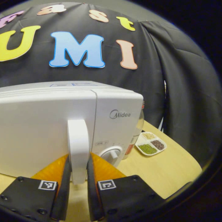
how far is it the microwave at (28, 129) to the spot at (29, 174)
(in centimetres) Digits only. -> 13.7
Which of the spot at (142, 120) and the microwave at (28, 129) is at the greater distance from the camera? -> spot at (142, 120)
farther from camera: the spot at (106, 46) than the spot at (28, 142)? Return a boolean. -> true
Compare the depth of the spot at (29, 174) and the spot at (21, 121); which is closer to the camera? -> spot at (21, 121)
